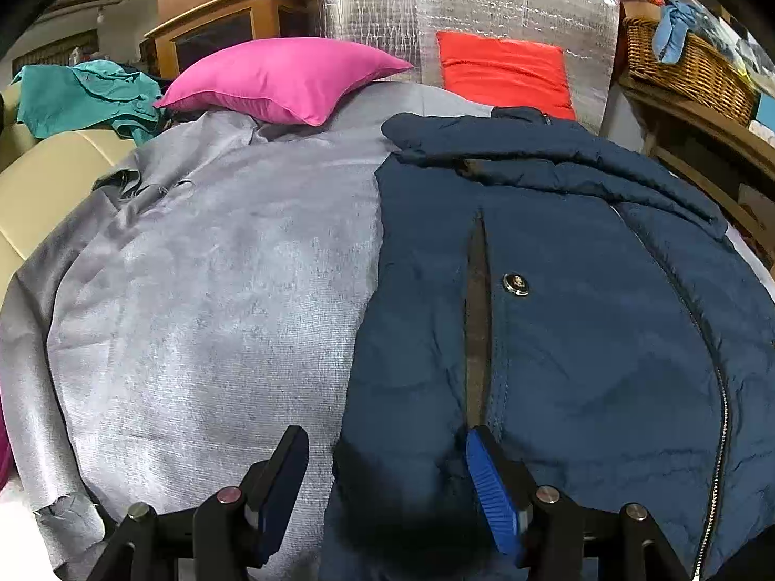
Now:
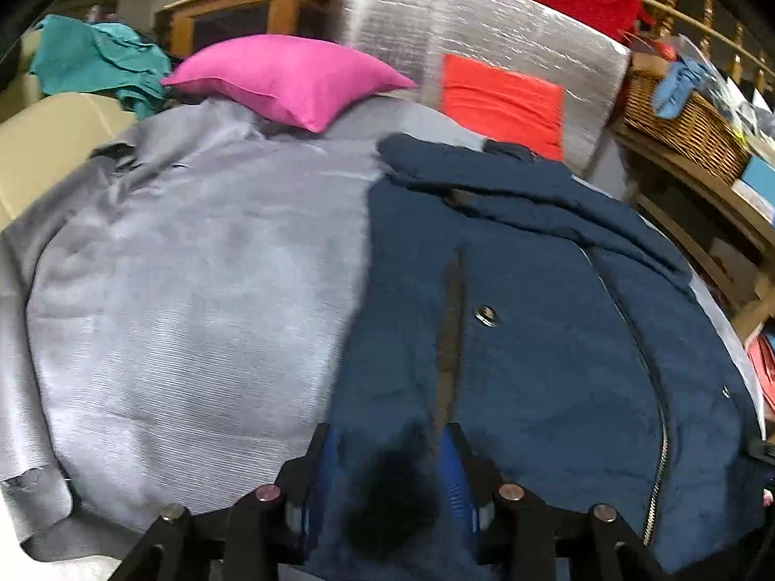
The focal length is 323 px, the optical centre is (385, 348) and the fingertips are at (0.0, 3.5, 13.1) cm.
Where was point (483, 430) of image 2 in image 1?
[524, 418]
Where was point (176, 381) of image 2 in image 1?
[190, 396]
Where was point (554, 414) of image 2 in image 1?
[604, 392]
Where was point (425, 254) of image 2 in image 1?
[441, 228]
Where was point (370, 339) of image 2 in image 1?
[388, 327]
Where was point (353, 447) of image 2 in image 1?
[376, 449]
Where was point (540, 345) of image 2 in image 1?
[580, 313]
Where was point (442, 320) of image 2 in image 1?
[467, 297]
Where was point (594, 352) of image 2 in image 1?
[639, 316]
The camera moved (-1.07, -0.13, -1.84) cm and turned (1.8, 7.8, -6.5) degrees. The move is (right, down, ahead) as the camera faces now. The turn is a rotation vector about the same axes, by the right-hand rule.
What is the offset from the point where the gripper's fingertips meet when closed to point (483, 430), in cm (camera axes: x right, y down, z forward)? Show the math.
In image 1: (524, 418)
Lens distortion: too large to triangulate
Depth ≈ 14.3 cm
Right of the camera ≈ 4.6 cm
Down from the camera ≈ 3.8 cm
From the fingertips = (right, down, depth) - fingertips = (4.6, 3.8, 14.3) - (0.0, 3.5, 13.1) = (4.6, 0.3, 1.2) cm
Would closing now pinch that exact spot? maybe
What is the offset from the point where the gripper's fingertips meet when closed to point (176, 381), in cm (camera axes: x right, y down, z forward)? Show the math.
In image 1: (190, 396)
Lens distortion: large, but it has little effect on this depth
Corrected for the turn = (190, 396) rotated by (-1.8, -7.8, 6.5) degrees = (118, 384)
Parallax in x = 118 - 176 = -58 px
Pixels from centre = 118 - 385 = -267 px
Depth = (focal length × move right - pixels from centre × move ahead) / parallax = (323 × (-1.07) - (-267) × (-1.84)) / (-58) = (-345.61 - 491.28) / (-58) = -836.89 / (-58) = 14.4 cm
Right of the camera ≈ -11.0 cm
Down from the camera ≈ 1.7 cm
From the fingertips = (right, down, depth) - fingertips = (-11.0, 1.7, 14.4) - (0.0, 3.5, 13.1) = (-11.0, -1.8, 1.3) cm
Would closing now pinch that exact spot? no
